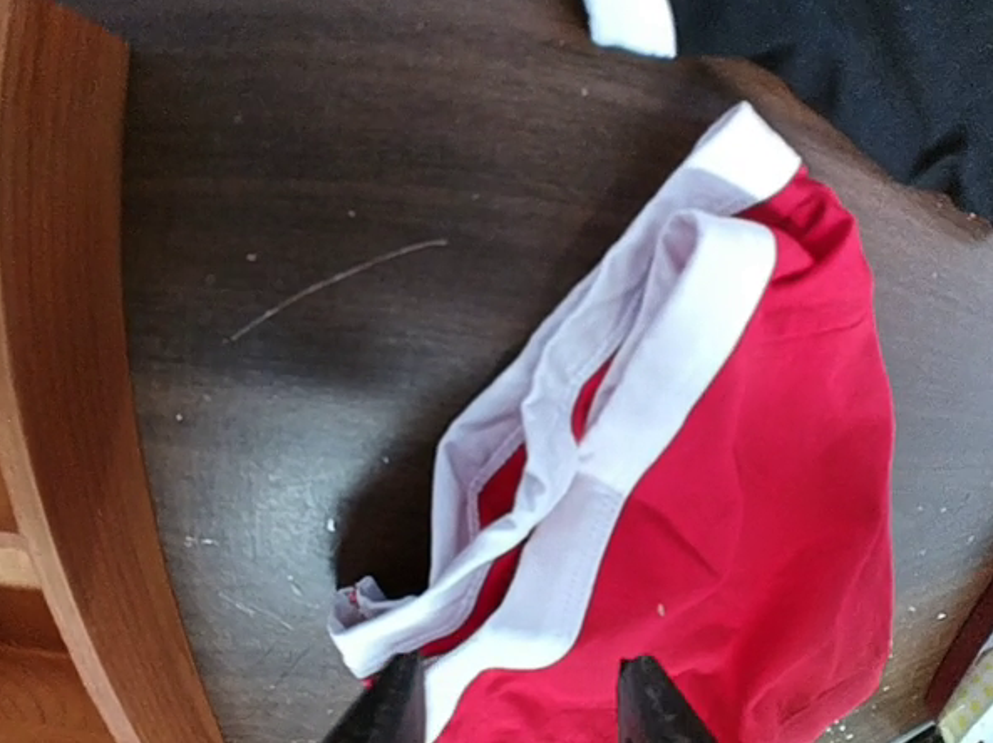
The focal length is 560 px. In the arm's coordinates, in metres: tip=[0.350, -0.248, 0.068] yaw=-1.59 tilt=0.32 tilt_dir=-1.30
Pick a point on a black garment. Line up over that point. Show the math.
Black garment: pixel (873, 74)
Spot straight below the gripper: (485, 580)
Gap right in the image ≈ 0.112 m
Gap up in the image ≈ 0.122 m
Image right, in the arm's axes = (cos(yaw), sin(yaw)) = (cos(-1.59), sin(-1.59)) = (-0.019, -1.000)
Image up, in the arm's axes = (-sin(yaw), cos(yaw)) = (1.000, -0.019)
Move = gap right × image right + gap up × image up = 0.112 × (-0.019, -1.000) + 0.122 × (1.000, -0.019) = (0.120, -0.114) m
New position = tip + move = (0.350, -0.248) + (0.120, -0.114) = (0.470, -0.362) m
Length of the move = √(0.120² + (-0.114)²) = 0.166 m
Already lined up (within 0.02 m)? 0.166 ≥ 0.02, so no
